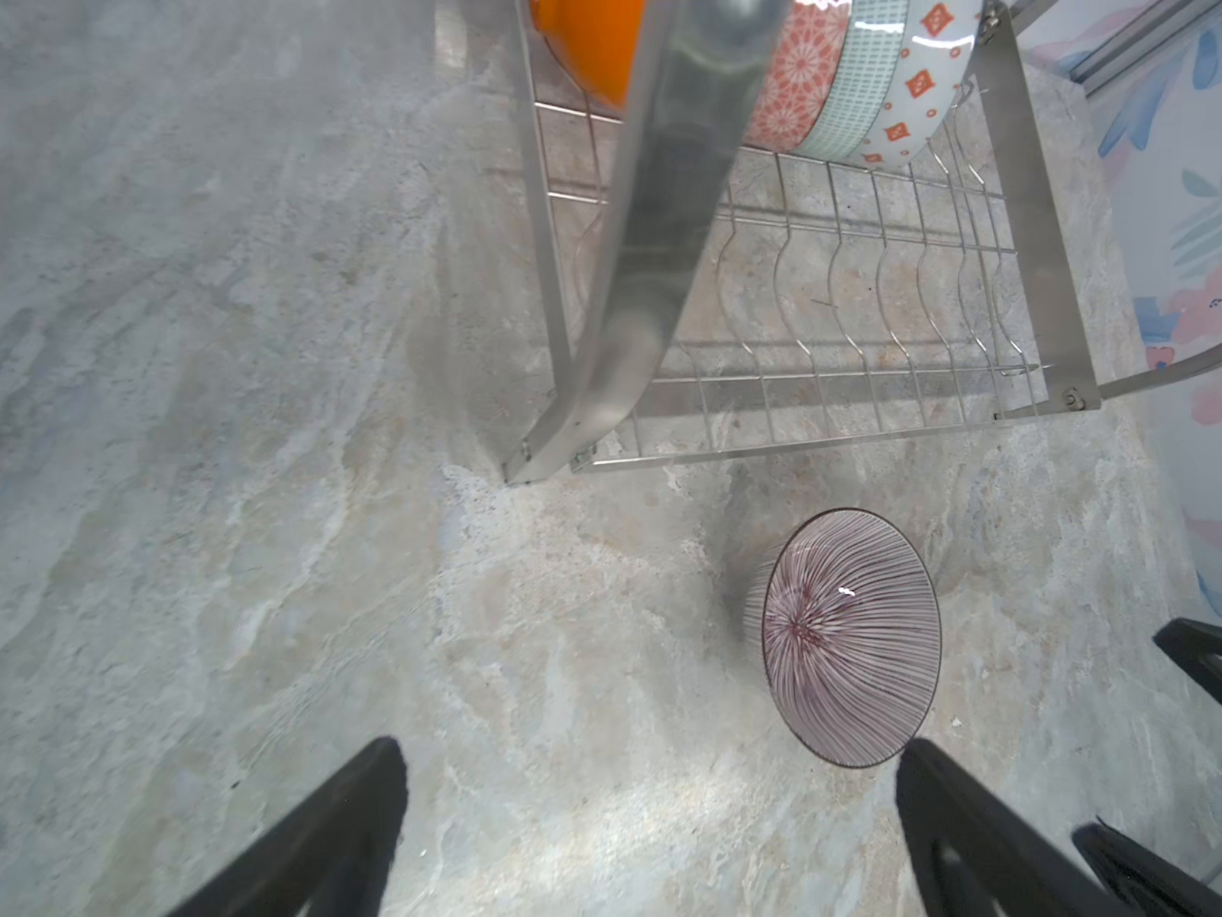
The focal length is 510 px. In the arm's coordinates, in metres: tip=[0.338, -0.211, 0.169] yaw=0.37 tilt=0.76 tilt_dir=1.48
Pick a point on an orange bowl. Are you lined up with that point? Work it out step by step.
Orange bowl: at (585, 48)
Spot straight below the gripper: (517, 654)
Gap right in the picture ≈ 0.002 m
Gap up in the picture ≈ 0.230 m
Picture right, in the arm's axes = (cos(yaw), sin(yaw)) = (cos(0.37), sin(0.37)) = (0.932, 0.362)
Picture up, in the arm's axes = (-sin(yaw), cos(yaw)) = (-0.362, 0.932)
Move = gap right × picture right + gap up × picture up = 0.002 × (0.932, 0.362) + 0.230 × (-0.362, 0.932) = (-0.081, 0.215) m
Goal = tip + move = (0.338, -0.211) + (-0.081, 0.215) = (0.257, 0.004) m
Distance to move = √((-0.081)² + 0.215²) = 0.230 m
Lined up (within 0.02 m)? 0.230 ≥ 0.02, so no
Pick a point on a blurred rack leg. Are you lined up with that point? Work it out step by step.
Blurred rack leg: at (673, 199)
Spot straight below the gripper: (517, 654)
Gap right in the picture ≈ -0.004 m
Gap up in the picture ≈ 0.094 m
Picture right, in the arm's axes = (cos(yaw), sin(yaw)) = (cos(0.37), sin(0.37)) = (0.932, 0.362)
Picture up, in the arm's axes = (-sin(yaw), cos(yaw)) = (-0.362, 0.932)
Move = gap right × picture right + gap up × picture up = -0.004 × (0.932, 0.362) + 0.094 × (-0.362, 0.932) = (-0.038, 0.086) m
Goal = tip + move = (0.338, -0.211) + (-0.038, 0.086) = (0.300, -0.125) m
Distance to move = √((-0.038)² + 0.086²) = 0.094 m
Lined up (within 0.02 m)? 0.094 ≥ 0.02, so no
